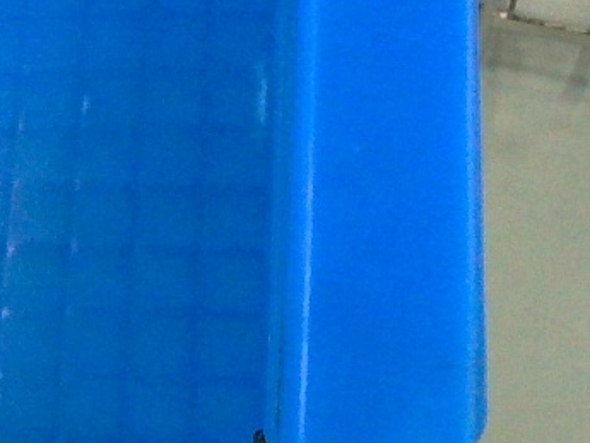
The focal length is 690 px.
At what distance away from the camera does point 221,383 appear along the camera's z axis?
203 millimetres

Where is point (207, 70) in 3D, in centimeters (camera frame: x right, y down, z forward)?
(-2.9, -4.9, 22.9)

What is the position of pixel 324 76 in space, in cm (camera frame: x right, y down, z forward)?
(0.3, -1.4, 6.9)

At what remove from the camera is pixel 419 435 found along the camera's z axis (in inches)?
2.44

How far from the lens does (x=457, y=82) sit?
0.228 ft

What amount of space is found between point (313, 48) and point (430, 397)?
0.035m

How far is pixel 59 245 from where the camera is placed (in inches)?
8.47

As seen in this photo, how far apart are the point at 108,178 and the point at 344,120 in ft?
0.544

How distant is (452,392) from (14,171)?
19.4 cm

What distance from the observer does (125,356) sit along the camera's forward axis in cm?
20.6

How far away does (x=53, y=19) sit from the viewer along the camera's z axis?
0.770 feet

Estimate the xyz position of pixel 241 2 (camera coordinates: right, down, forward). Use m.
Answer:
(-0.018, -0.071, 0.233)

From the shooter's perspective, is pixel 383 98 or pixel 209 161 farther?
pixel 209 161

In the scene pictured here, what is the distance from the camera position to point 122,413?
0.201m

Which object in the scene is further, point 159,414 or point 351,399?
point 159,414

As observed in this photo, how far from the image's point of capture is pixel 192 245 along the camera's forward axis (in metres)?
0.215

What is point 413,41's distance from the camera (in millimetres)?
71

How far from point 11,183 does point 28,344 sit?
5.4 cm

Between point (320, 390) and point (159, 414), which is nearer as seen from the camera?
point (320, 390)

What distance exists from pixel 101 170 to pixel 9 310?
0.178 feet
